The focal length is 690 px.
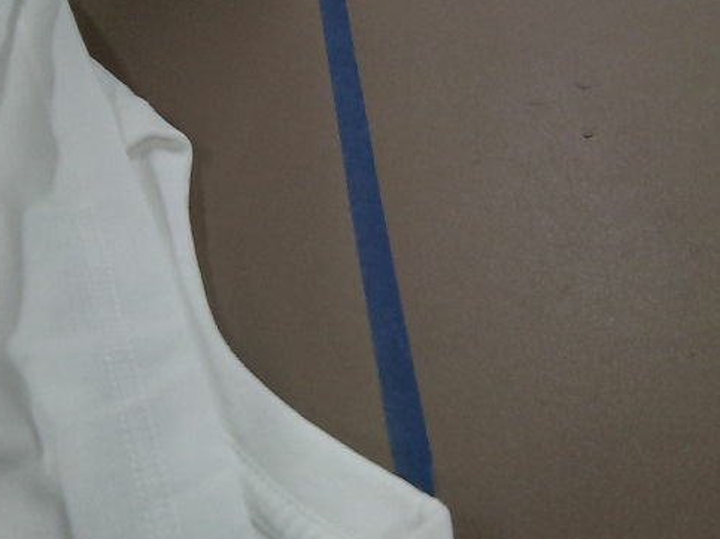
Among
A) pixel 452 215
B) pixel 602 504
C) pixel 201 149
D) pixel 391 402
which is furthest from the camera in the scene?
pixel 201 149

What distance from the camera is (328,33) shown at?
0.257 m

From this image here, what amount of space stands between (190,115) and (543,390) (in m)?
0.152

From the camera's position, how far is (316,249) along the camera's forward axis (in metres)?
0.209

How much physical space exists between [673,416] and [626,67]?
12.1cm

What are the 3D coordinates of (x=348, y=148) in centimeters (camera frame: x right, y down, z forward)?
(-0.4, -4.0, 22.8)

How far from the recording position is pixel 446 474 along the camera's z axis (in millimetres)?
170

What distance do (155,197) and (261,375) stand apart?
0.073 metres

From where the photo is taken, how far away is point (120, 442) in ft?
0.601

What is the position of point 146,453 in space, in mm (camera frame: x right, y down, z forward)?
(-55, 48, 181)

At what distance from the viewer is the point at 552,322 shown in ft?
0.613

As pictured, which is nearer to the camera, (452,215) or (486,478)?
(486,478)

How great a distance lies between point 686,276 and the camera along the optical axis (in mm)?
188

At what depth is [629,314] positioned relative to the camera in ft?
0.606

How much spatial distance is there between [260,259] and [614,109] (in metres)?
0.124

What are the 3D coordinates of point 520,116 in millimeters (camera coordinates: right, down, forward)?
(53, -50, 225)

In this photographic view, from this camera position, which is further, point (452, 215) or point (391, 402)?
point (452, 215)

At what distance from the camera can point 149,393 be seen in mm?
189

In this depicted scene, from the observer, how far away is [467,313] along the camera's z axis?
0.629 feet

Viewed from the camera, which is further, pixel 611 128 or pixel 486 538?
pixel 611 128

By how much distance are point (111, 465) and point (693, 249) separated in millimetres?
169

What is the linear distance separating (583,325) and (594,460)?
37mm

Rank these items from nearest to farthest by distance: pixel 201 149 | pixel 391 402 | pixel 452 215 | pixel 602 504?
1. pixel 602 504
2. pixel 391 402
3. pixel 452 215
4. pixel 201 149
